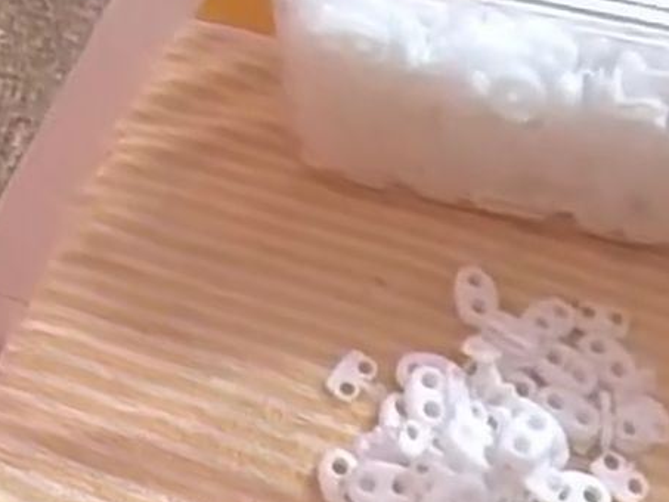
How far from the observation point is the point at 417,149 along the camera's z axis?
36.7 centimetres

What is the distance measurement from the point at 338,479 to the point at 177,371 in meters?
0.067

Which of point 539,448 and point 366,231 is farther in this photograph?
point 366,231

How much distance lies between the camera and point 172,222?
0.381 m

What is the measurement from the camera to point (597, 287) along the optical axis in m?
0.395

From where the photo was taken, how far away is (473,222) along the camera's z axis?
39.8 cm

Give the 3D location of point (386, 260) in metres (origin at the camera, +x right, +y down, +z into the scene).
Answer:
(0.019, 0.003, 0.393)

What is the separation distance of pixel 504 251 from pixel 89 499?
0.568 feet

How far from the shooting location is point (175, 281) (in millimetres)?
376

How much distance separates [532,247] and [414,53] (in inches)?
4.42

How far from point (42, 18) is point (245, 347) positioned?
2.672ft

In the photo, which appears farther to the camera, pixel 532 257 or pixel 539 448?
pixel 532 257

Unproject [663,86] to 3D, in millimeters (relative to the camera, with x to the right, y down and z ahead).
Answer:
(99, -50, 326)

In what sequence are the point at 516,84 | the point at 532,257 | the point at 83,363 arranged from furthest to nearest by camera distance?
the point at 532,257 > the point at 83,363 > the point at 516,84

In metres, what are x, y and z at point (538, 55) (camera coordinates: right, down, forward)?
(0.063, -0.061, 0.331)

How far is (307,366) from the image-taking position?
14.57 inches

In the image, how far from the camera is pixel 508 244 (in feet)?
1.307

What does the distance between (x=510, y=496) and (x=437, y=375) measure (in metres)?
0.045

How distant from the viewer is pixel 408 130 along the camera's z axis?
35.6cm

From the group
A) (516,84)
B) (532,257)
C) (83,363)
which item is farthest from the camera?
(532,257)

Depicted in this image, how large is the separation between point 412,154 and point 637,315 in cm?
10.1

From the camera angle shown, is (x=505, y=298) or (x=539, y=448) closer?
(x=539, y=448)

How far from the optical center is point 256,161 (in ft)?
1.278
